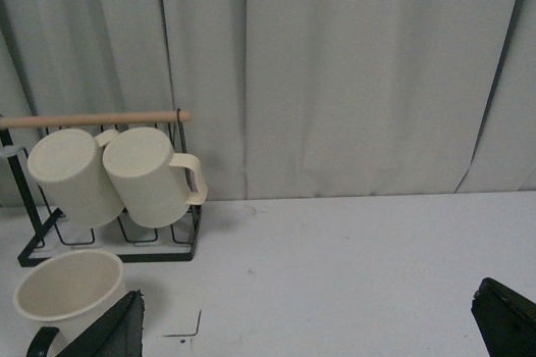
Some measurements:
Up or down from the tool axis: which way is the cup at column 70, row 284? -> down
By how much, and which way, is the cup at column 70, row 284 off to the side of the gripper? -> 7.8 in left
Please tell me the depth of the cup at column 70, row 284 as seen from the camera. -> around 16.0 in
